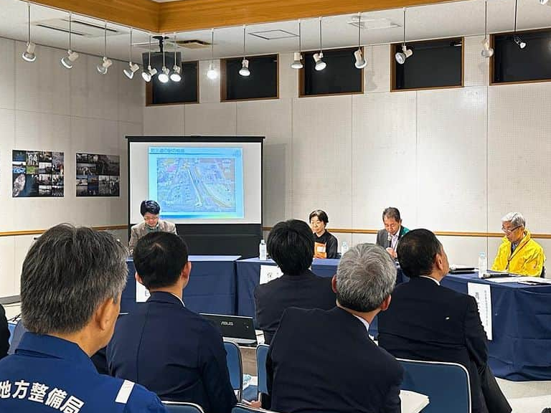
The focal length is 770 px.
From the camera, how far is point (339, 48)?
1018cm

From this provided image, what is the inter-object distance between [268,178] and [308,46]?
6.38ft

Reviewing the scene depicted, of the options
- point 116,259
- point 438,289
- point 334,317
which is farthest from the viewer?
point 438,289

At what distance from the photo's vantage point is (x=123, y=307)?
23.3 feet

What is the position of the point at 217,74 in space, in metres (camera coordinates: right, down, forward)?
(-0.69, -1.57, 9.08)

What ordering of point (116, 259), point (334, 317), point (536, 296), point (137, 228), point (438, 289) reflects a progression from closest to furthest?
point (116, 259)
point (334, 317)
point (438, 289)
point (536, 296)
point (137, 228)

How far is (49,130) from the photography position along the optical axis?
1022cm

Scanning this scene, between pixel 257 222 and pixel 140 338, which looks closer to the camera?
pixel 140 338

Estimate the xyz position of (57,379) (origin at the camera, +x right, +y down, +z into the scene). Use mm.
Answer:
(-379, 301, 1365)

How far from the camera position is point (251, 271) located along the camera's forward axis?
7.29 meters

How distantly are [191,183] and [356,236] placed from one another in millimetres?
2312

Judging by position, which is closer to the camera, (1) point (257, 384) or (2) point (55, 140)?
(1) point (257, 384)

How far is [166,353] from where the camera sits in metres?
2.67

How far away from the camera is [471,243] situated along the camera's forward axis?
9262 mm

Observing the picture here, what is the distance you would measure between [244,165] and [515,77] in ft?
12.1

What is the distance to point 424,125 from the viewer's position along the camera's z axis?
957cm

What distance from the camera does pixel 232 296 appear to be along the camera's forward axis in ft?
24.4

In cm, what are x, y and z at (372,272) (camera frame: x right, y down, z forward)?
(35, 24, 275)

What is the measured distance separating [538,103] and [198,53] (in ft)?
15.2

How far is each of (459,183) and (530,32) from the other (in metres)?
1.99

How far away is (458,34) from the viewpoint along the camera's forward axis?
9078 mm

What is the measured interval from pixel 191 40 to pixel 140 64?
2002mm

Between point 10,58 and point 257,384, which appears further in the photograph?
point 10,58
